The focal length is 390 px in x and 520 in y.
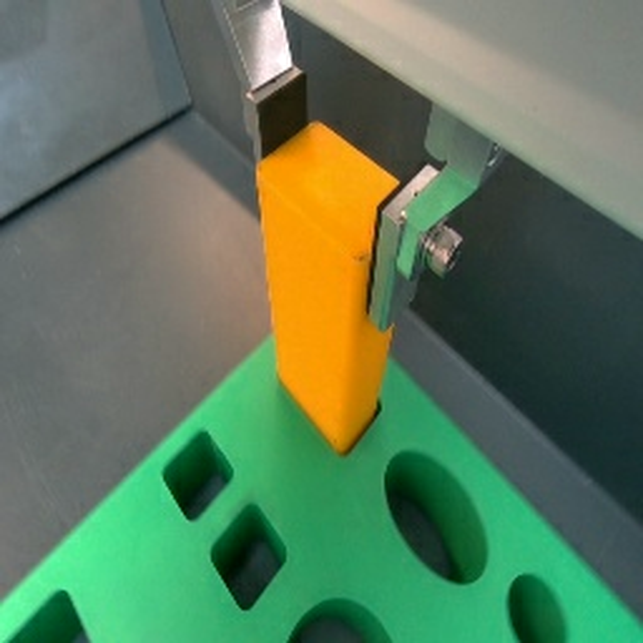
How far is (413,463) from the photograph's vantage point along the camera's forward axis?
21.1 cm

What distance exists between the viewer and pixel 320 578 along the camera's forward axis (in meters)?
0.17

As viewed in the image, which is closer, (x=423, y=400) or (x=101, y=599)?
(x=101, y=599)

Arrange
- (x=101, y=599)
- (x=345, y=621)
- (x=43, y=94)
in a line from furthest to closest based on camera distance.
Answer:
1. (x=43, y=94)
2. (x=345, y=621)
3. (x=101, y=599)

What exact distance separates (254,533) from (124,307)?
0.557ft

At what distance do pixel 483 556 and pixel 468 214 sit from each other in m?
0.15

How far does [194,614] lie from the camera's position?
16.6 centimetres

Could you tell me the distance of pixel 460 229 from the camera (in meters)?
0.26

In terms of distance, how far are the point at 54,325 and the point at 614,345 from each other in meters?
0.37

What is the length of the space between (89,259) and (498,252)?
30.9cm

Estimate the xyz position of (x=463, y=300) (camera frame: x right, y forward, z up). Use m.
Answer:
(0.105, 0.276, 0.011)

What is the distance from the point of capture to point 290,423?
0.681 ft

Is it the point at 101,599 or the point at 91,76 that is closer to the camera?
the point at 101,599

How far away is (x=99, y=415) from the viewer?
0.26 m

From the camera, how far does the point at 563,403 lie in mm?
251

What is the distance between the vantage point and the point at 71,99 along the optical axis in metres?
0.35

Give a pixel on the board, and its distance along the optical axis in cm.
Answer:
[327, 516], 18.7 cm

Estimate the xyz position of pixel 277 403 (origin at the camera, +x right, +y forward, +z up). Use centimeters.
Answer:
(-2.0, 21.2, -3.3)
